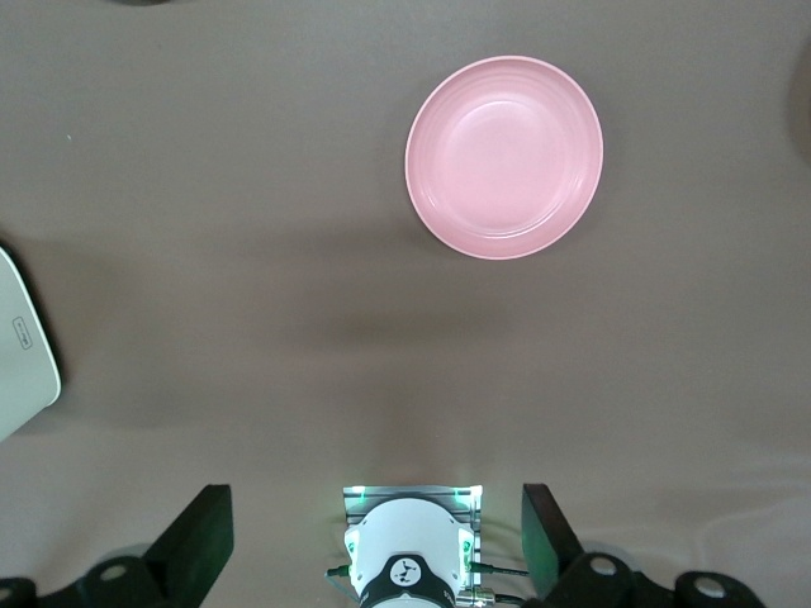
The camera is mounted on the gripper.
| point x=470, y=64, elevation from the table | 0 centimeters. |
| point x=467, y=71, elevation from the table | 2 centimeters. |
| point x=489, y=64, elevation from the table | 2 centimeters. |
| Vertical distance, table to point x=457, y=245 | 2 centimeters. |
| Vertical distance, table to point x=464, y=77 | 2 centimeters. |
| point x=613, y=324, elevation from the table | 0 centimeters. |
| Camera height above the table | 53 centimeters. |
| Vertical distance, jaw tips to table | 41 centimeters. |
